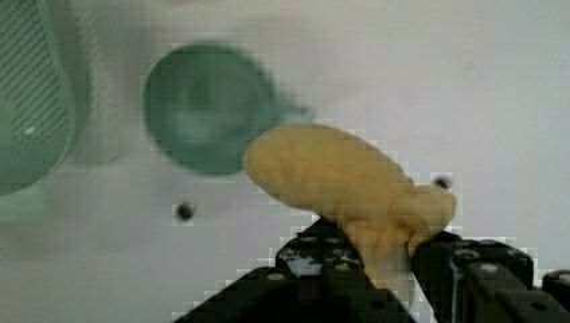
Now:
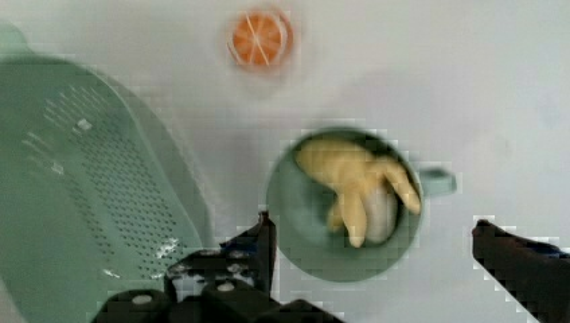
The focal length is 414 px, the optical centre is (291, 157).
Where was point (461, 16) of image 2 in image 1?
out of view
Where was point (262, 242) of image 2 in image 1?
on the gripper
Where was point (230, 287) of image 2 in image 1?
on the gripper
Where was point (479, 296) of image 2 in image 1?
out of view
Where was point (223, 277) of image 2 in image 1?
on the gripper
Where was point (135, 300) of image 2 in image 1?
on the gripper
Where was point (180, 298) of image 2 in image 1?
on the gripper
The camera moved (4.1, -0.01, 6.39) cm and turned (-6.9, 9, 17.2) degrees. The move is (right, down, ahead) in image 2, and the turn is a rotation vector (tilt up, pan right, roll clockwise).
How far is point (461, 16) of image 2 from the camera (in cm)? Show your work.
Match in image 1: out of view, so can't triangulate
Estimated depth ≈ 38.7 cm
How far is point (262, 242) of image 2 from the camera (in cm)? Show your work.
Match in image 1: it moves with the camera, so can't triangulate
Estimated depth ≈ 13.5 cm
